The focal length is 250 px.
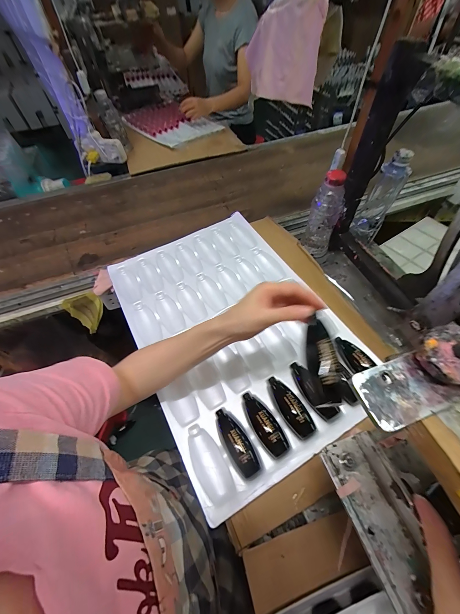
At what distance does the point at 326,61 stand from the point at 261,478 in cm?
70.0

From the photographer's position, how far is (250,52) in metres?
0.455

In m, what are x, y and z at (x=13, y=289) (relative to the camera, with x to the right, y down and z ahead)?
(-0.591, -0.047, 0.688)

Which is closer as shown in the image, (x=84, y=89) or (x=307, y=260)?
(x=307, y=260)

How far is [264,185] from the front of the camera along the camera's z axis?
0.907 m

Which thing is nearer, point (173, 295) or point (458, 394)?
point (458, 394)

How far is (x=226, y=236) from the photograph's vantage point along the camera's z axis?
2.164 ft

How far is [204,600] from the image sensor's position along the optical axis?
0.339 metres

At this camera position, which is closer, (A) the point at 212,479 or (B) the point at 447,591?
(B) the point at 447,591

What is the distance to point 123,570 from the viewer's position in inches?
7.83

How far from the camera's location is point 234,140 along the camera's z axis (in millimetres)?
1036

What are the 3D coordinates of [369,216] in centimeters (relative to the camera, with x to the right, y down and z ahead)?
(30.8, -19.9, 55.6)

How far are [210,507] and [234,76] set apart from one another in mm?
1604

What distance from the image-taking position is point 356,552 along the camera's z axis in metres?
0.327

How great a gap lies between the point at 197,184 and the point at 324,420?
873mm

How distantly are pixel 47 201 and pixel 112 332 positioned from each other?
0.609 m

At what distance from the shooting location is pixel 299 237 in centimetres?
79.6

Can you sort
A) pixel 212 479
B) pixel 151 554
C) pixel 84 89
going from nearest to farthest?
pixel 151 554 < pixel 212 479 < pixel 84 89

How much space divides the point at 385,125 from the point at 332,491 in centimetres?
58.6

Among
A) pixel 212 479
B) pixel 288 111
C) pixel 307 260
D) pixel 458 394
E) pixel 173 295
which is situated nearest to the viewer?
pixel 458 394

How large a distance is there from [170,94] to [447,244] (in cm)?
148.9

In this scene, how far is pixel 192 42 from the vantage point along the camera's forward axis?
122.9 cm

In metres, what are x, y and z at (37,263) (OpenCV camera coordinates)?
(-0.578, -0.131, 0.757)
